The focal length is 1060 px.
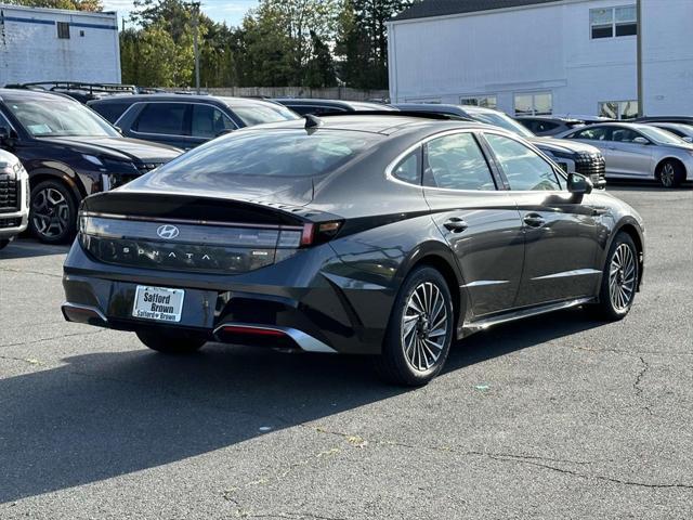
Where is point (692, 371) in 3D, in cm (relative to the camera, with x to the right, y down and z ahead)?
(215, 69, 662)

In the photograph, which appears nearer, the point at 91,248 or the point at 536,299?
the point at 91,248

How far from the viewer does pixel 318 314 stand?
5613mm

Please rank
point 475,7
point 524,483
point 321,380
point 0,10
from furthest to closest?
point 475,7 → point 0,10 → point 321,380 → point 524,483

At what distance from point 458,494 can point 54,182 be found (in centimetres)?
960

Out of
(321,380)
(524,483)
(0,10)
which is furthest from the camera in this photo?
(0,10)

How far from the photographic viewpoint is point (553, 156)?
18.4 metres

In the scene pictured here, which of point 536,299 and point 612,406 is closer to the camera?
point 612,406

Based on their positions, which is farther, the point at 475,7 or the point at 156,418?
the point at 475,7

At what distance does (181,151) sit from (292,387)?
8871mm

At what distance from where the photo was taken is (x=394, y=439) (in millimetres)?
5188

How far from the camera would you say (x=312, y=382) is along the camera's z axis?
6.34 metres

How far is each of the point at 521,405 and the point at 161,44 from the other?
71.2 m

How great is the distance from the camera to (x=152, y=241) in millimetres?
5824

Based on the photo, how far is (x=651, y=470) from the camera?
473cm

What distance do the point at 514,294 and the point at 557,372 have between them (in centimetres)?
67

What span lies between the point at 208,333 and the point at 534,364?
2.31 meters

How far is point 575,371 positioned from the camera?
262 inches

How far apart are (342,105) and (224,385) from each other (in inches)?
534

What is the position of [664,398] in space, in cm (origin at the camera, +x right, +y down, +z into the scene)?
(179, 78, 598)

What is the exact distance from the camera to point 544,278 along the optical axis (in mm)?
7348

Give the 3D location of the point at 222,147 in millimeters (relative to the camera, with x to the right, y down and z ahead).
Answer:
(-793, -717, 6797)

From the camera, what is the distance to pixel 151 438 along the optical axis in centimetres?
520
